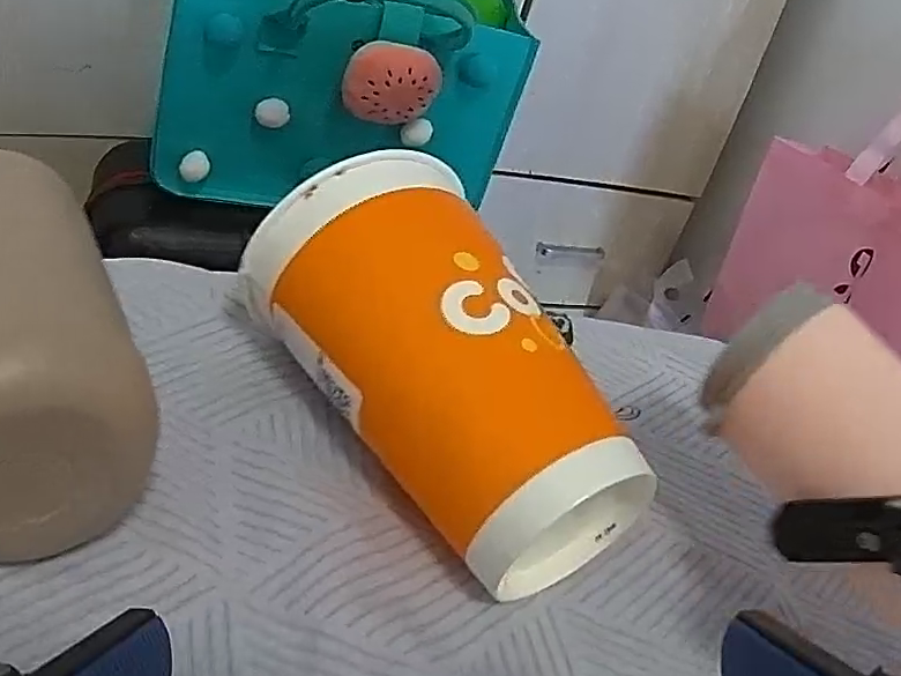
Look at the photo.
1. Given a 0.037m finger opening, is the orange Coco cup at pixel (371, 268) too wide?
a: Yes
b: No
a
2. Taking the tan tumbler at pixel (12, 399) as the reference, is the pink paper bag at pixel (827, 222) farther or closer from the camera's point of view?
a: closer
b: farther
b
3. In the photo, does the tan tumbler at pixel (12, 399) lie right or left of the pink paper bag at pixel (827, 222)?
a: left
b: right
a
4. is the orange Coco cup at pixel (371, 268) left or right of the pink paper bag at pixel (827, 222) in this picture?
a: left
b: right
a
5. Judging by depth from the camera, is the orange Coco cup at pixel (371, 268) farther or closer than the tan tumbler at pixel (12, 399)?
a: farther
b: closer
a
6. Considering only the image's vertical axis, to reach the tan tumbler at pixel (12, 399), which way does the orange Coco cup at pixel (371, 268) need to move?
a: up
b: down
b
7. If you start at the pink paper bag at pixel (827, 222) and move toward the tan tumbler at pixel (12, 399) in the picture, do you go down or up?
a: down
b: up
a
